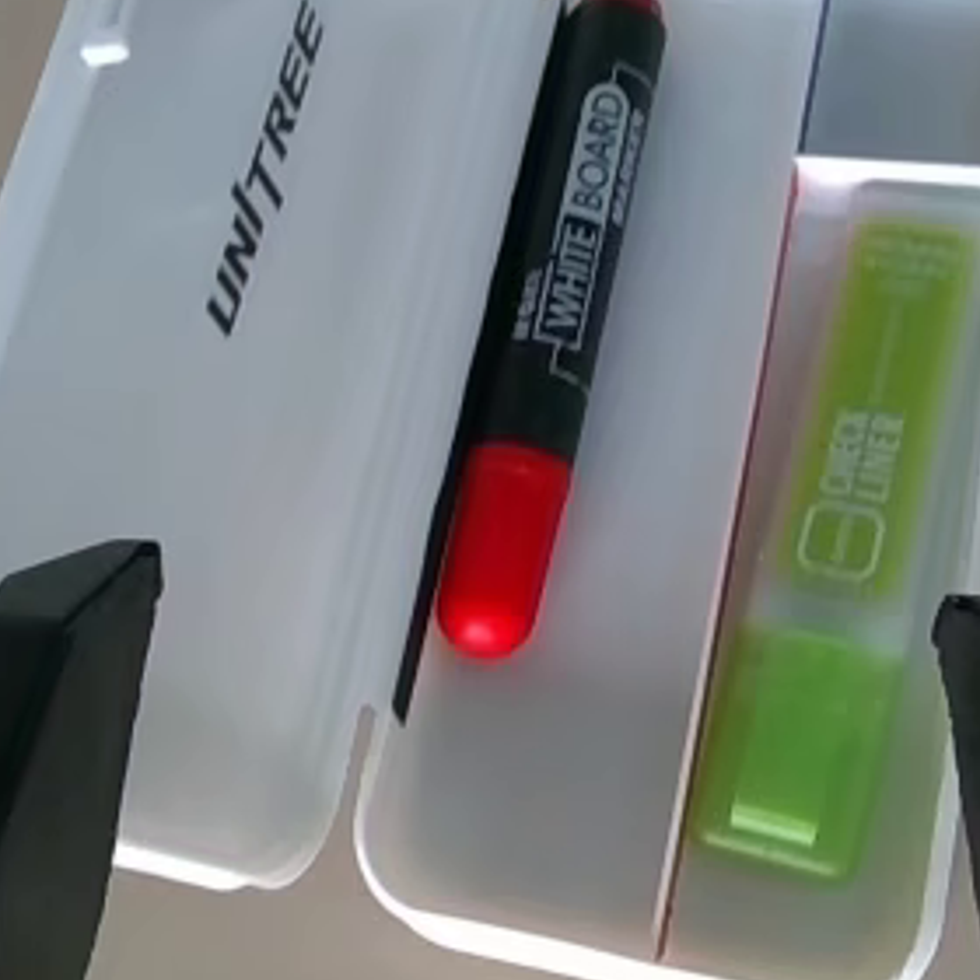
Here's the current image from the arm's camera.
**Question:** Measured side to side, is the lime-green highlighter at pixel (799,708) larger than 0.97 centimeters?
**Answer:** yes

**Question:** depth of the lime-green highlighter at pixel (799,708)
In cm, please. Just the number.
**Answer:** 20.5

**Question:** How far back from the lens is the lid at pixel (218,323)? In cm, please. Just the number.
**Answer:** 19.7

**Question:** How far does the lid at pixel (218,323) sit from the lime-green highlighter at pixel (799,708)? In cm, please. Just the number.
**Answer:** 10.2

